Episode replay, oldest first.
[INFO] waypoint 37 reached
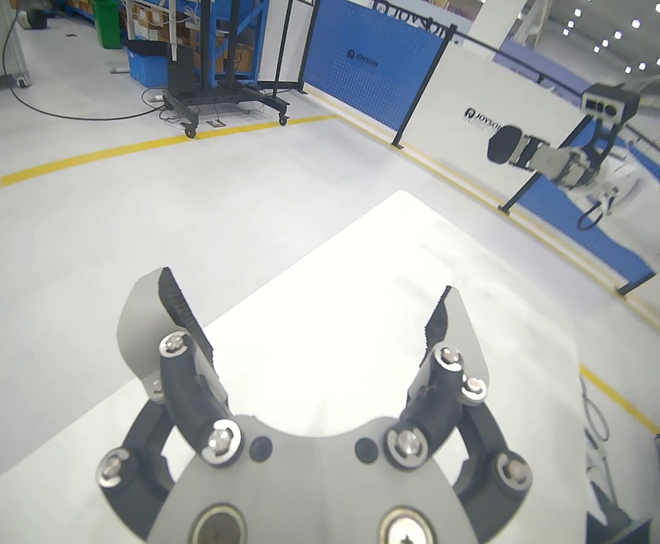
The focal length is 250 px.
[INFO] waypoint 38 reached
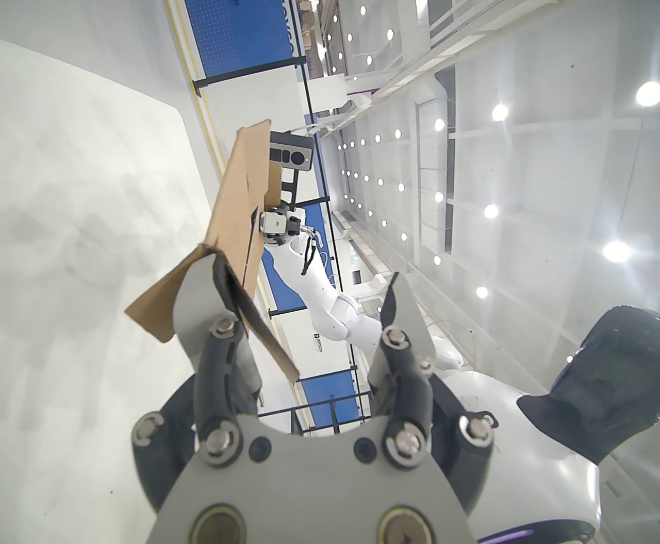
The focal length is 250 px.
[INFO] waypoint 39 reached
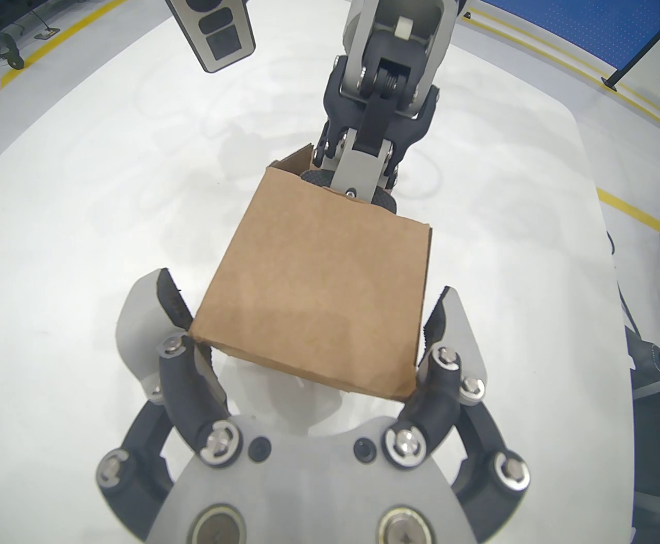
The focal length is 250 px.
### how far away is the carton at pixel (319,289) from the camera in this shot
About 3.7in

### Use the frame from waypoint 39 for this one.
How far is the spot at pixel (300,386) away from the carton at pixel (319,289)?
About 3.4in

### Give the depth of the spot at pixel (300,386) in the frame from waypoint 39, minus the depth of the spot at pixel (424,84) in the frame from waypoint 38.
-159.1in

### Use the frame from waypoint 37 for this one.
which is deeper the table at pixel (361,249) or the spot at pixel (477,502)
The table at pixel (361,249)

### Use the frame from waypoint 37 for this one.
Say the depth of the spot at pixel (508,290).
About 23.5in

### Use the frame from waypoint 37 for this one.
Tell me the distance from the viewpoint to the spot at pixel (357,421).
About 11.4in

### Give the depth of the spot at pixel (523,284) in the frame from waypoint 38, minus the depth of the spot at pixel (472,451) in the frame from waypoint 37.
134.1in

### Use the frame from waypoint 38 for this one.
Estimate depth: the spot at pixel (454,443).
About 2.4in

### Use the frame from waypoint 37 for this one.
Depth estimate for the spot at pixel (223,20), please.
About 72.8in

